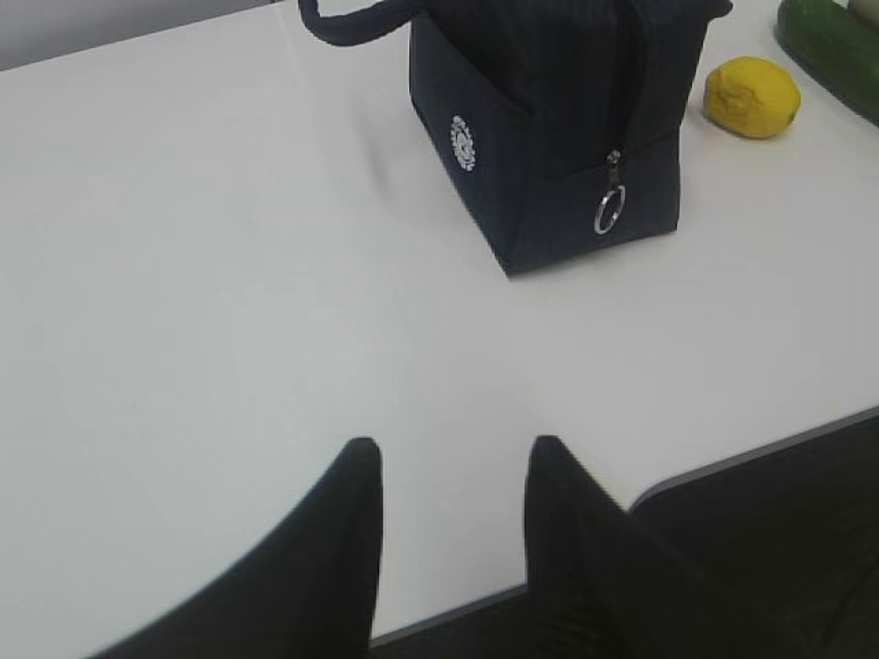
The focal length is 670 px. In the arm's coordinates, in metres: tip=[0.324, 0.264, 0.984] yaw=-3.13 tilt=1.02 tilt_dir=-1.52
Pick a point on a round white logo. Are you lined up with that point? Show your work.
Round white logo: at (462, 140)
Where the gripper would land, going straight down: below the picture
Offset right in the picture ~ -0.001 m
Offset up in the picture ~ 0.303 m
Picture right, in the arm's axes = (cos(yaw), sin(yaw)) = (cos(-3.13), sin(-3.13)) = (-1.000, -0.012)
Picture up, in the arm's axes = (-sin(yaw), cos(yaw)) = (0.012, -1.000)
Move = offset right * picture right + offset up * picture up = -0.001 * (-1.000, -0.012) + 0.303 * (0.012, -1.000) = (0.005, -0.303) m
New position = tip + move = (0.324, 0.264) + (0.005, -0.303) = (0.329, -0.039) m
Length of the move = sqrt(0.005**2 + (-0.303)**2) = 0.303 m
Lined up (within 0.02 m)? 0.303 >= 0.02, so no
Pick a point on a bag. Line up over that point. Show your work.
Bag: at (551, 102)
Where the gripper would land, going straight down: below the picture
Offset right in the picture ~ 0.047 m
Offset up in the picture ~ 0.249 m
Picture right, in the arm's axes = (cos(yaw), sin(yaw)) = (cos(-3.13), sin(-3.13)) = (-1.000, -0.012)
Picture up, in the arm's axes = (-sin(yaw), cos(yaw)) = (0.012, -1.000)
Move = offset right * picture right + offset up * picture up = 0.047 * (-1.000, -0.012) + 0.249 * (0.012, -1.000) = (-0.044, -0.250) m
New position = tip + move = (0.324, 0.264) + (-0.044, -0.250) = (0.280, 0.014) m
Length of the move = sqrt((-0.044)**2 + (-0.250)**2) = 0.254 m
Lined up already (within 0.02 m)? 0.254 >= 0.02, so no
